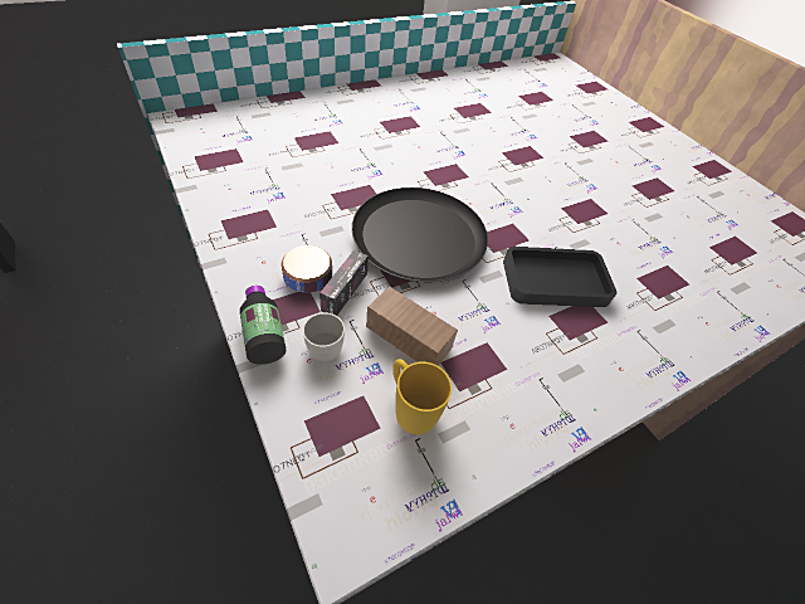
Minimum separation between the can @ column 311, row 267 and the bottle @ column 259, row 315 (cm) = 4.3
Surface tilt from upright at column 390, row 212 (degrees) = 90
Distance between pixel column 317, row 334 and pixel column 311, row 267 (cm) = 12.0
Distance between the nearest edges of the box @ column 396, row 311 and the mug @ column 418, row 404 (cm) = 4.0
